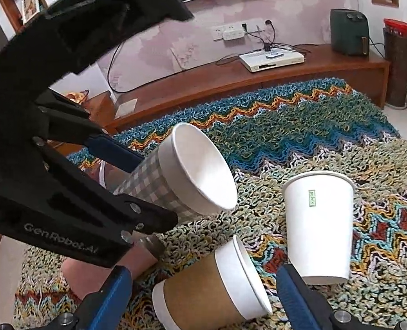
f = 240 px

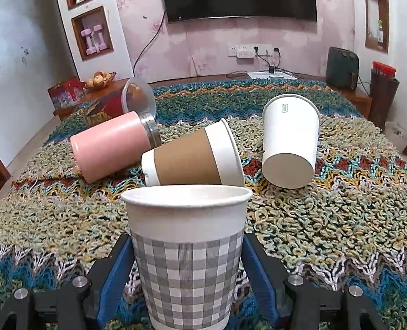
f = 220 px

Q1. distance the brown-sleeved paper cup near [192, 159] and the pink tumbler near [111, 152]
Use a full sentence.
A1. The segment joining the brown-sleeved paper cup near [192, 159] and the pink tumbler near [111, 152] has a length of 10.7 cm.

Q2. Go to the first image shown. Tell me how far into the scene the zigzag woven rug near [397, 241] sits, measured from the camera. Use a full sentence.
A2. The estimated depth of the zigzag woven rug near [397, 241] from the camera is 18.0 cm.

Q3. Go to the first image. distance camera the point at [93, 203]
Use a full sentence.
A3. In camera coordinates, the point at [93, 203] has a depth of 10.5 cm.

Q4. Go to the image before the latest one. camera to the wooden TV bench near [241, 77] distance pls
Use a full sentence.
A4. The depth at the wooden TV bench near [241, 77] is 120.3 cm.

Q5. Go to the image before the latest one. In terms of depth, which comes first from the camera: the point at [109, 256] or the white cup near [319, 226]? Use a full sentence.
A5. Of the white cup near [319, 226] and the point at [109, 256], the one nearer the lens is the point at [109, 256].

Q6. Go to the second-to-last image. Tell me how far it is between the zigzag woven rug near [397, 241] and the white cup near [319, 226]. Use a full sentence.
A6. The distance of the zigzag woven rug near [397, 241] from the white cup near [319, 226] is about 11.5 cm.

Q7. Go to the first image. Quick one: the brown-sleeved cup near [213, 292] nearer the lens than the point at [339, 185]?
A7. Yes

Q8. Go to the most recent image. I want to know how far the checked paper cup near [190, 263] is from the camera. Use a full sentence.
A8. From the lens, the checked paper cup near [190, 263] is about 8.5 cm away.

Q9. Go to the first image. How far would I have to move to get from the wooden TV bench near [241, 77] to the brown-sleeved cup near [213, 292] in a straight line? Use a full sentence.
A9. In the real scene, the wooden TV bench near [241, 77] and the brown-sleeved cup near [213, 292] are separated by 120.3 cm, point to point.

